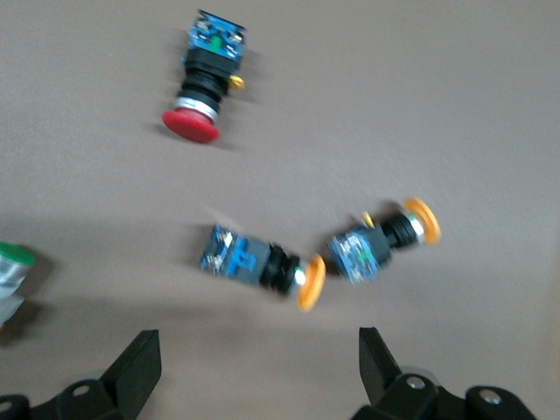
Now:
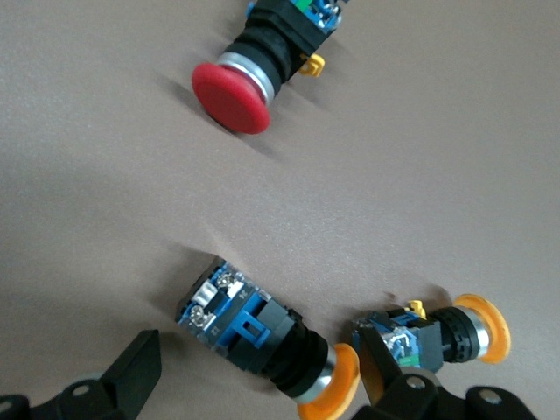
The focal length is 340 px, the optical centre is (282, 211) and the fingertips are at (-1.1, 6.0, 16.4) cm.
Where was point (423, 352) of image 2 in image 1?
[373, 248]
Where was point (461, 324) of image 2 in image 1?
[400, 222]
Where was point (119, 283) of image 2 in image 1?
[165, 259]
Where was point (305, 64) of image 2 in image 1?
[230, 84]
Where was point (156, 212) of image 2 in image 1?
[172, 209]
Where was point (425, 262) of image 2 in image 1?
[372, 187]
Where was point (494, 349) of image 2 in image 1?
[429, 232]
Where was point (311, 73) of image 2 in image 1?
[238, 87]
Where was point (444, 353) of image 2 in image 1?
[390, 245]
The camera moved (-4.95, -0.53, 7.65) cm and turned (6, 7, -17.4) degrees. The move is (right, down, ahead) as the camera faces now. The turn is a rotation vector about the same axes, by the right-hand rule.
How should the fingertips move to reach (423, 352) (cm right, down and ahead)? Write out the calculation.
In image 1: (373, 248)
Lens distortion: small
With the camera's turn undone = (373, 248) rotated by (-6, -7, 17.4) degrees = (311, 302)
Parallax in x = 311 - 423 = -112 px
Pixels from centre = 311 - 282 = 29 px
Depth = (focal length × move right - pixels from centre × move ahead) / parallax = (340 × (-4.95) - 29 × 7.65) / (-112) = (-1683 - 221.85) / (-112) = -1904.85 / (-112) = 17.0 cm
Right of the camera = (x - centre x) × depth / focal length = (423 - 282) × 17.0 / 340 = 7.0 cm
Down from the camera = (y - centre y) × depth / focal length = (352 - 211) × 17.0 / 340 = 7.0 cm
Offset = (right, down, depth) - fingertips = (7.0, 7.0, 17.0) - (-1.1, 6.0, 16.4) = (8.1, 1.0, 0.6) cm
Would closing now pinch that exact spot? no
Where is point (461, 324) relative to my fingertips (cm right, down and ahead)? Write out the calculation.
In image 1: (400, 222)
Lens distortion: small
With the camera's turn undone = (400, 222) rotated by (-6, -7, 17.4) degrees = (343, 285)
Parallax in x = 343 - 461 = -118 px
Pixels from centre = 343 - 282 = 61 px
Depth = (focal length × move right - pixels from centre × move ahead) / parallax = (340 × (-4.95) - 61 × 7.65) / (-118) = (-1683 - 466.65) / (-118) = -2149.65 / (-118) = 18.2 cm
Right of the camera = (x - centre x) × depth / focal length = (461 - 282) × 18.2 / 340 = 9.6 cm
Down from the camera = (y - centre y) × depth / focal length = (324 - 211) × 18.2 / 340 = 6.0 cm
Offset = (right, down, depth) - fingertips = (9.6, 6.0, 18.2) - (-1.1, 6.0, 16.4) = (10.7, 0.0, 1.8) cm
Would closing now pinch that exact spot? no
